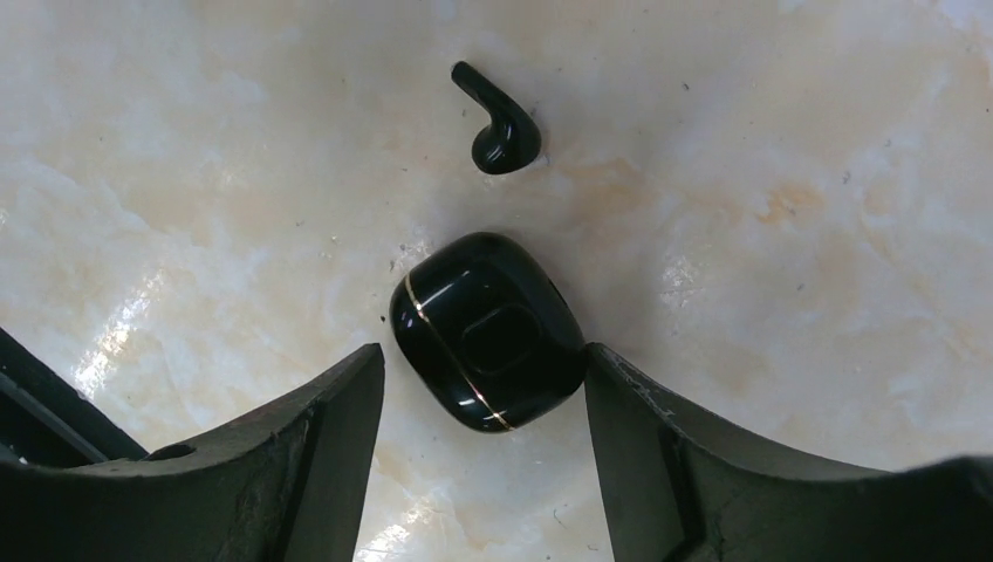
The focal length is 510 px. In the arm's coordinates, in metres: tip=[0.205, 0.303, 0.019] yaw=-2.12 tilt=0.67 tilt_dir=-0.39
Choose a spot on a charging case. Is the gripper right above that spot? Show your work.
Charging case: at (490, 330)
Where the gripper would land: (483, 354)
Offset right in the picture ≈ 0.004 m
Offset up in the picture ≈ 0.012 m
Picture right, in the arm's axes = (cos(yaw), sin(yaw)) = (cos(-2.12), sin(-2.12)) = (-0.522, -0.853)
Picture up, in the arm's axes = (-sin(yaw), cos(yaw)) = (0.853, -0.522)
Move = offset right × picture right + offset up × picture up = 0.004 × (-0.522, -0.853) + 0.012 × (0.853, -0.522) = (0.008, -0.010) m
New position = tip + move = (0.205, 0.303) + (0.008, -0.010) = (0.213, 0.293) m
Length of the move = √(0.008² + (-0.010)²) = 0.013 m
Lined up (within 0.02 m)? 0.013 < 0.02, so yes
